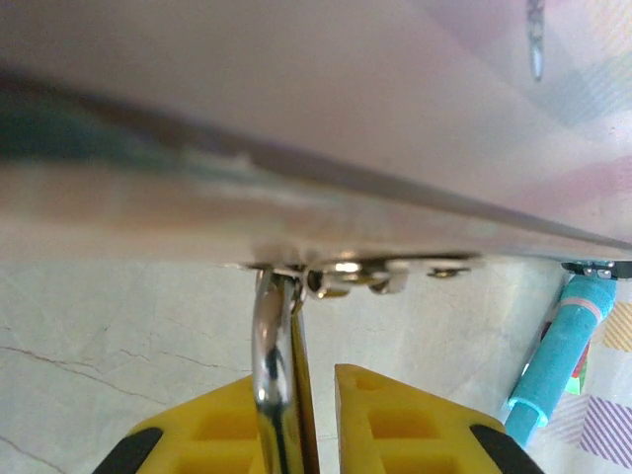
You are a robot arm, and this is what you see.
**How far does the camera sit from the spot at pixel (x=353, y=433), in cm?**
6.2cm.

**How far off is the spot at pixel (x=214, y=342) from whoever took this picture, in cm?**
13.3cm.

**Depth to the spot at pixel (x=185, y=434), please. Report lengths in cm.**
6.2cm.

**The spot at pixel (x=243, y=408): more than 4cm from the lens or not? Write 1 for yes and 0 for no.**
1

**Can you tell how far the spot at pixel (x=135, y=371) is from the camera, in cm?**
11.6cm.

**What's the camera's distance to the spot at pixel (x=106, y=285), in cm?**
10.8cm.

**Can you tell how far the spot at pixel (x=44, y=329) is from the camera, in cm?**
9.9cm.

